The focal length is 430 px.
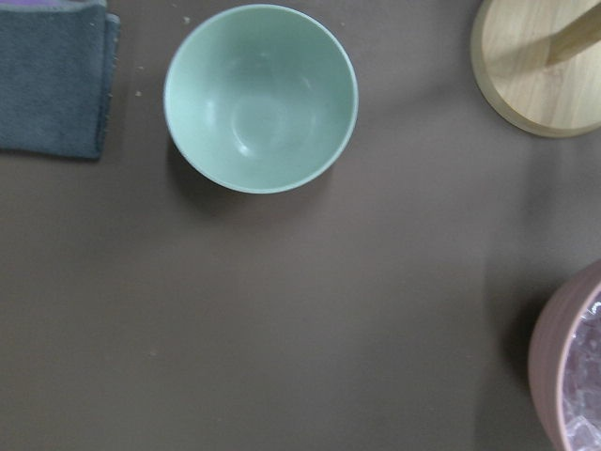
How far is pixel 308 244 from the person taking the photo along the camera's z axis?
0.36 m

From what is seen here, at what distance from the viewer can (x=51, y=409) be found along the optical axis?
0.34m

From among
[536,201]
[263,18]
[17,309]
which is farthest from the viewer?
[536,201]

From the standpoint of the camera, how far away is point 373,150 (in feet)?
1.18

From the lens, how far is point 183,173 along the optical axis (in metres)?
0.35

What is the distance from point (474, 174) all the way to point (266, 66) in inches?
7.62

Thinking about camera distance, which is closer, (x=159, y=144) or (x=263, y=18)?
(x=263, y=18)

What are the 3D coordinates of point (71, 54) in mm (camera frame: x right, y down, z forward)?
(-181, -134, 342)

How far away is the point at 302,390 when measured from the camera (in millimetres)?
352

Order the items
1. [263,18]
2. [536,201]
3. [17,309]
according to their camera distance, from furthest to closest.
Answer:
1. [536,201]
2. [17,309]
3. [263,18]

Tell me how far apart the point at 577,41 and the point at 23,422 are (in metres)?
0.52

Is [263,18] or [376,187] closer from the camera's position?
[263,18]

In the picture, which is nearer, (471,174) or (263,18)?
(263,18)

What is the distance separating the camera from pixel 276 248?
1.164ft

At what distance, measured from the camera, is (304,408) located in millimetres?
352

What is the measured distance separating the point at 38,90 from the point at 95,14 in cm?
7.5

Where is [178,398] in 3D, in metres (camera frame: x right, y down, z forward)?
(-0.098, 0.140, 0.347)

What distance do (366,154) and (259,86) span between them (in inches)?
4.06

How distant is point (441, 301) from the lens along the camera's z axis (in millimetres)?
360

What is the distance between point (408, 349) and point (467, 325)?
0.173ft

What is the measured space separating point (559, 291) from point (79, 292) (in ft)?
1.19

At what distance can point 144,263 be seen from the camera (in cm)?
35.0

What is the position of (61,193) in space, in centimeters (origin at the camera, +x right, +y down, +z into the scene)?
(-19.3, -2.5, 34.8)
